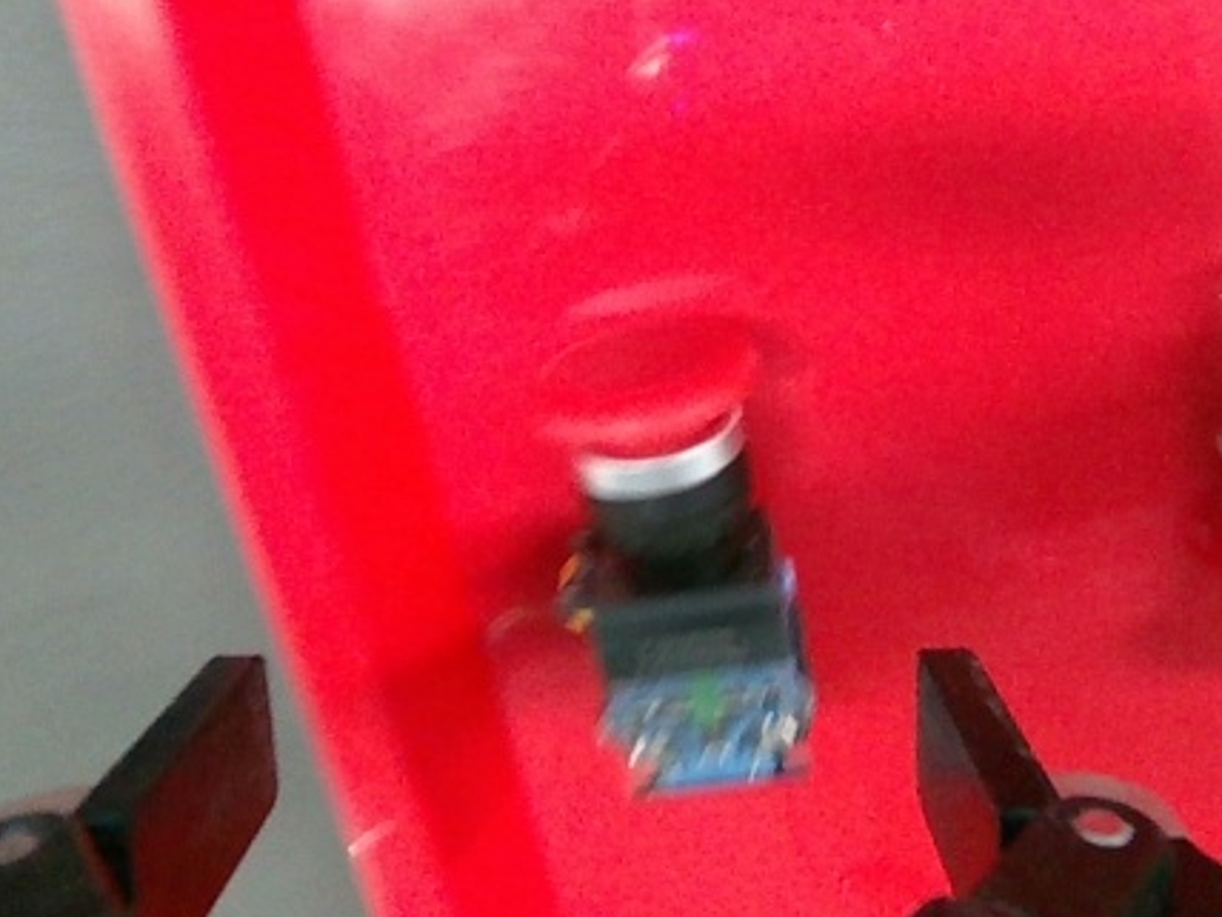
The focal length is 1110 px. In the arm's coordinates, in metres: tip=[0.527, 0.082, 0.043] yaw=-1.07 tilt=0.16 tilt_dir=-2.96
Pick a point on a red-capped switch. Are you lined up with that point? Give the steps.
Red-capped switch: at (675, 595)
Where the gripper would land: (611, 653)
Gap right in the image ~ 0.010 m
Gap up in the image ~ 0.010 m
Image right, in the arm's axes = (cos(yaw), sin(yaw)) = (cos(-1.07), sin(-1.07)) = (0.480, -0.877)
Image up, in the arm's axes = (-sin(yaw), cos(yaw)) = (0.877, 0.480)
Move = gap right * image right + gap up * image up = 0.010 * (0.480, -0.877) + 0.010 * (0.877, 0.480) = (0.014, -0.004) m
Target = tip + move = (0.527, 0.082) + (0.014, -0.004) = (0.541, 0.078) m
Length of the move = sqrt(0.014**2 + (-0.004)**2) = 0.015 m
Lined up (within 0.02 m)? 0.015 < 0.02, so yes
